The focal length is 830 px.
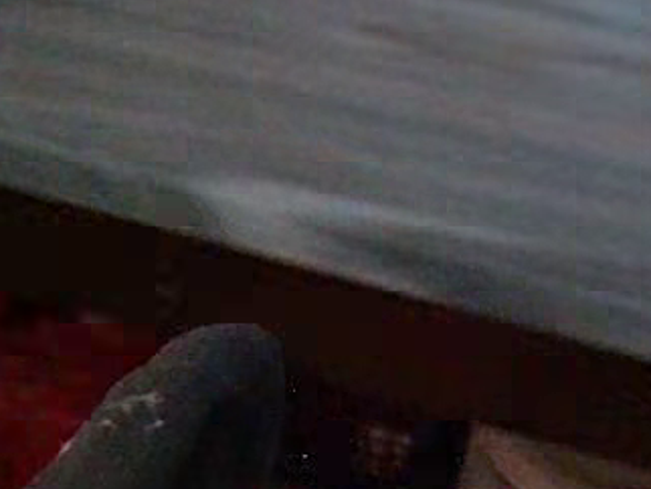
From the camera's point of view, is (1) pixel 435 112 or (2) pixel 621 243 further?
(1) pixel 435 112

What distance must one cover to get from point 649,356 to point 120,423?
144 millimetres

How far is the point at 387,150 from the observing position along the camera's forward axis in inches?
9.35

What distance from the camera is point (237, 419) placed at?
8.4 centimetres

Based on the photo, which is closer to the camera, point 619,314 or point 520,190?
point 619,314

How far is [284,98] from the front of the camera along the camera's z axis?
10.02 inches

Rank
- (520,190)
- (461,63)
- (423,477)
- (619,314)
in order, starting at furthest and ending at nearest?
1. (423,477)
2. (461,63)
3. (520,190)
4. (619,314)

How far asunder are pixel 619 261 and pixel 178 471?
0.541ft

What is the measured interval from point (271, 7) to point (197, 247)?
13.3 cm

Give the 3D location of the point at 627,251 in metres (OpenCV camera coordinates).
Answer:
(0.080, 0.002, 0.212)

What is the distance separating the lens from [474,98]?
26.9 cm

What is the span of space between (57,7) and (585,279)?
19.1 centimetres

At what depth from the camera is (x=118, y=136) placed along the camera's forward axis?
9.05 inches

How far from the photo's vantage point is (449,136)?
0.248 metres

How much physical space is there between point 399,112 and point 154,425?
0.195 metres

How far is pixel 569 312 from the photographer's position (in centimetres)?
19.2

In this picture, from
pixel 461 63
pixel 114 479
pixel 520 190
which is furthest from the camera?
pixel 461 63

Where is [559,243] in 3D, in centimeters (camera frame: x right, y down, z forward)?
(6.1, 0.0, 21.1)

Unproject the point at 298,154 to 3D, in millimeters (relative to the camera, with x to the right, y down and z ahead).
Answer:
(-7, -24, 231)

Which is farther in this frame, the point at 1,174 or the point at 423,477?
the point at 423,477

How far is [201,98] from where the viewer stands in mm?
249

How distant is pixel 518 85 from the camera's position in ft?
0.920

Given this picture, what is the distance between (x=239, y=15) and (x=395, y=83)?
64 millimetres
